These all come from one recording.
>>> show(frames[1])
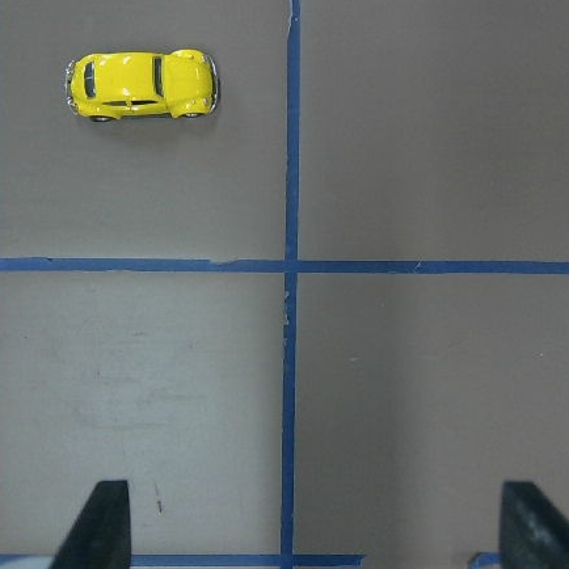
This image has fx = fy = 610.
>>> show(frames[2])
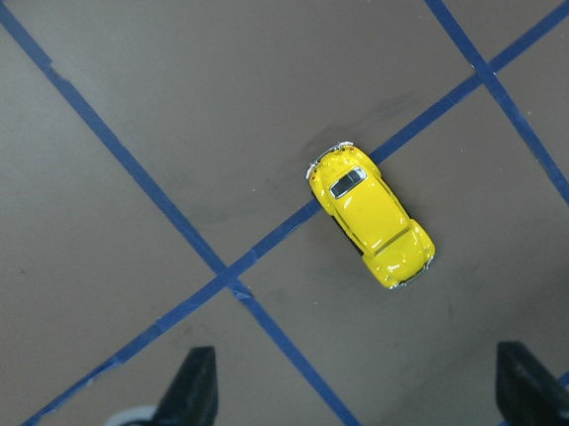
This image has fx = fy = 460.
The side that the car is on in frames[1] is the left.
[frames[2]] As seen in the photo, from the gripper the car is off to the right.
